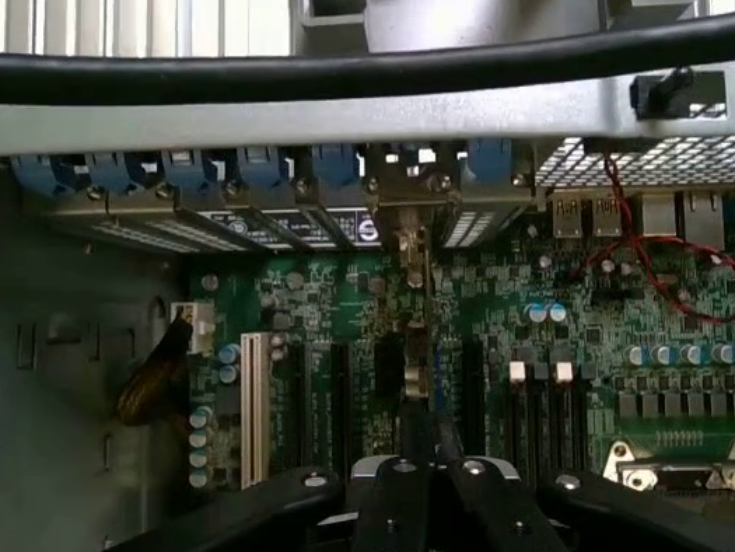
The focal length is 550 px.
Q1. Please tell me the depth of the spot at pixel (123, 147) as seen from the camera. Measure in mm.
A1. I'd estimate 118 millimetres.

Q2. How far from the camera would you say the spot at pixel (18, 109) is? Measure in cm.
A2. It's roughly 11.8 centimetres from the lens.

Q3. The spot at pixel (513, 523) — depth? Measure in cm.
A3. Its depth is about 8.9 centimetres.

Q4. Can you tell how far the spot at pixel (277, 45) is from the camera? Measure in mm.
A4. The spot at pixel (277, 45) sits about 294 millimetres away.

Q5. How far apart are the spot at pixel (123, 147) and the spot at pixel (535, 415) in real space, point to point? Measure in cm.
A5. Around 20.6 centimetres, point to point.

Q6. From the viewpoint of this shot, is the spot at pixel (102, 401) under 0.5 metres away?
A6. yes

